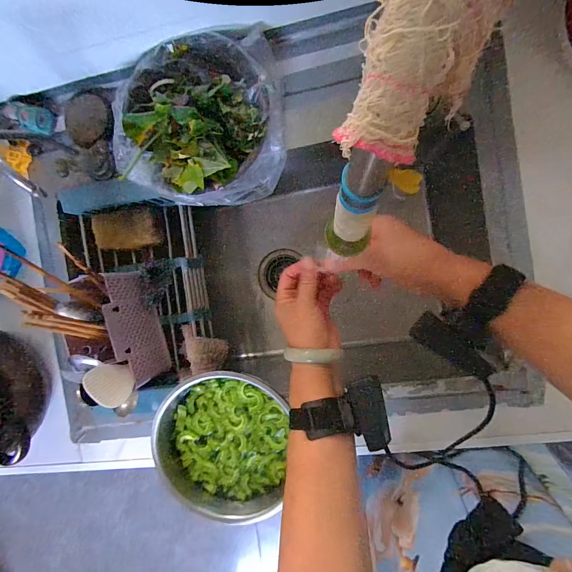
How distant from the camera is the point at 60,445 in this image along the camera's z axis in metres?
0.562

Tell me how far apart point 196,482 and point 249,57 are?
1.903ft

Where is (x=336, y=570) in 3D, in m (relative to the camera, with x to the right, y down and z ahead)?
(0.043, 0.241, 0.287)

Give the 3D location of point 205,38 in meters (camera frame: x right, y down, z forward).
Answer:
(-0.104, -0.321, 0.441)

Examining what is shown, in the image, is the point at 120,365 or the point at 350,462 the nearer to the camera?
the point at 350,462

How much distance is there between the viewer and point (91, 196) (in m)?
0.546

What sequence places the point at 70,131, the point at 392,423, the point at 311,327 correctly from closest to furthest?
the point at 311,327 < the point at 392,423 < the point at 70,131

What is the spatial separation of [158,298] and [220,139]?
0.301 metres

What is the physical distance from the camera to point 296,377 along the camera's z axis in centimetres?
38.0

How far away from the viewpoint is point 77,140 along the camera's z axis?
0.530m

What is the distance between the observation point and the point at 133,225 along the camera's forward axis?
0.579m

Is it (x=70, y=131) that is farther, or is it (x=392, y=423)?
(x=70, y=131)

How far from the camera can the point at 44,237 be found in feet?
1.907

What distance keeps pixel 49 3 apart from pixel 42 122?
0.167 metres

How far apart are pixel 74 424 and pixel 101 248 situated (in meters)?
0.300

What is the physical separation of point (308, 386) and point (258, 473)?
19.4 centimetres

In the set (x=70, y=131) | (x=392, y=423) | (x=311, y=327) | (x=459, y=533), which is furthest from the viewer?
(x=70, y=131)

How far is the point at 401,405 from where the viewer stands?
0.477 meters

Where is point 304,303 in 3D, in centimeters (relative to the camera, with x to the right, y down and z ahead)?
(2.2, 2.1, 39.6)

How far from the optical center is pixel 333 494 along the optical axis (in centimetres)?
32.0

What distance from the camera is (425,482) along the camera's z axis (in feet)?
1.396

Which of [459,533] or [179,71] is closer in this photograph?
[459,533]

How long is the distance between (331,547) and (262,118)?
476 mm
